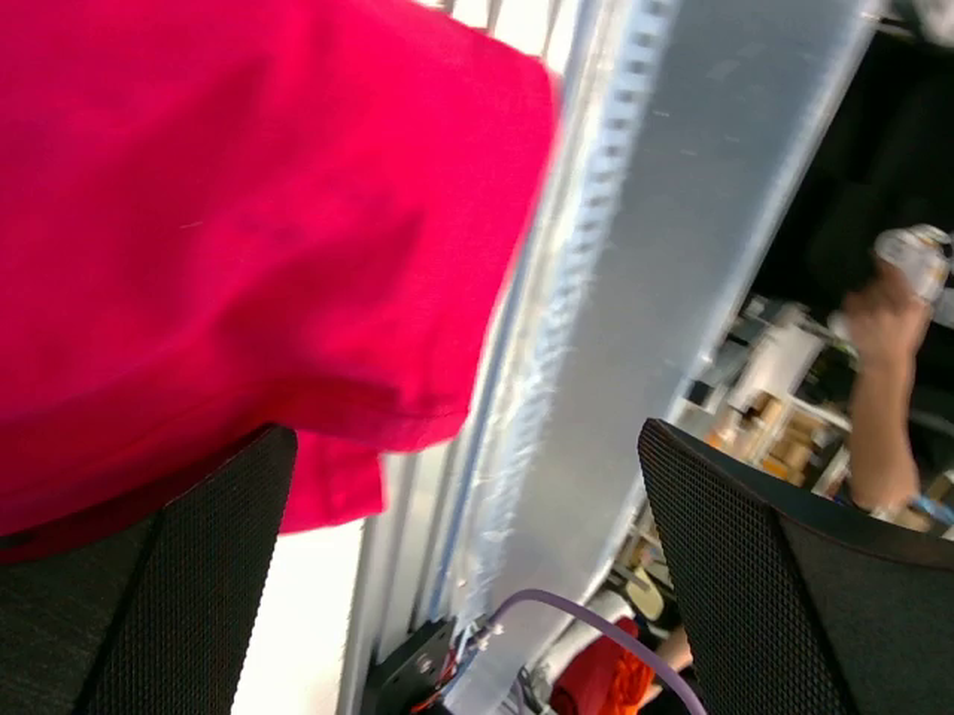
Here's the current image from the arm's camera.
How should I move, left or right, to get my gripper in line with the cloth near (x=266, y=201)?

Left

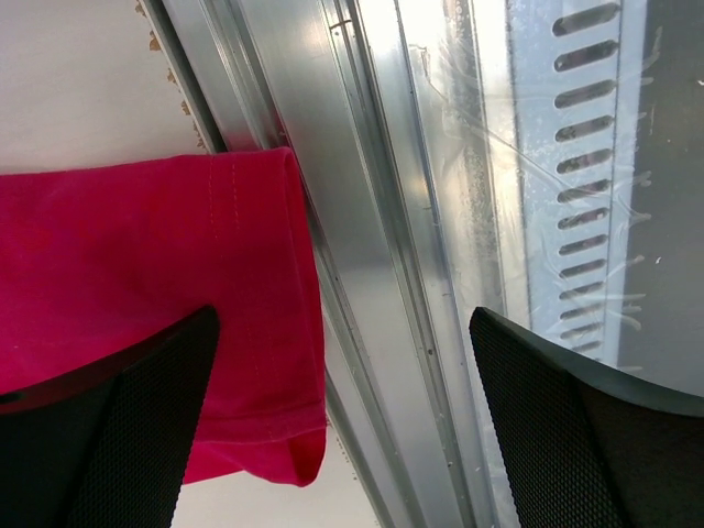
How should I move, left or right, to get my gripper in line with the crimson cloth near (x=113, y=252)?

Left

